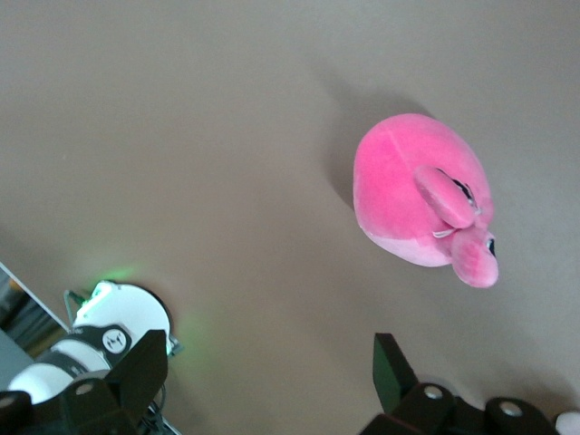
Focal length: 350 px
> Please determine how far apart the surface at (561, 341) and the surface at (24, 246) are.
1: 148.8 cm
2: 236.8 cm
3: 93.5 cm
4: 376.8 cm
3
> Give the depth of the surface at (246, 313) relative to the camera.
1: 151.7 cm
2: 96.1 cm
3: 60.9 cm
3
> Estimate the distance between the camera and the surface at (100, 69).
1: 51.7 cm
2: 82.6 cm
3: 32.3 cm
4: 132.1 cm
1
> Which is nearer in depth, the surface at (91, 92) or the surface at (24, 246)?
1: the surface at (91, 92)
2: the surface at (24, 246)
1
